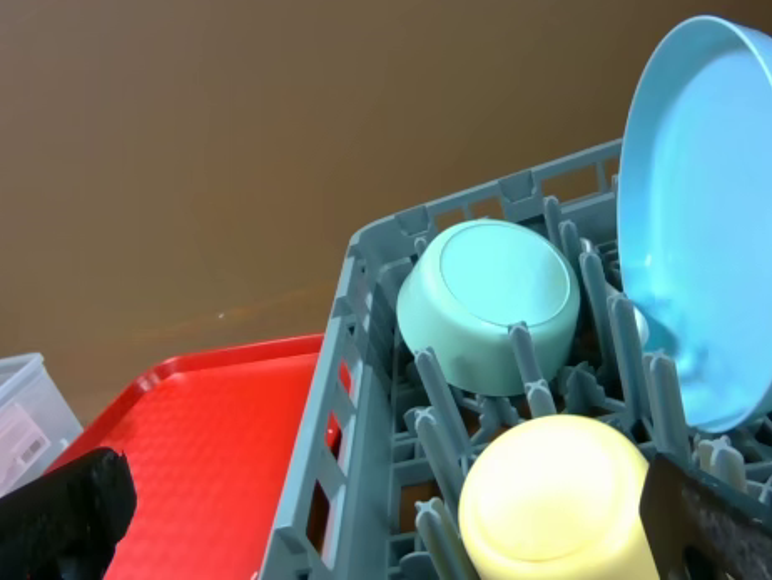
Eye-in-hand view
Question: What's the along-axis gap between the gripper tips and the red tray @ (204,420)? Round it.
Answer: About 32 cm.

Question: In this picture, the light blue plate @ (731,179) is left of the gripper or right?
Answer: Right.

Question: Report the distance the light blue plate lies ahead of the fingertips along the gripper's heading. Round it.
Answer: About 18 cm.

Question: Is the red tray leftward or rightward of the gripper?
Answer: Left.

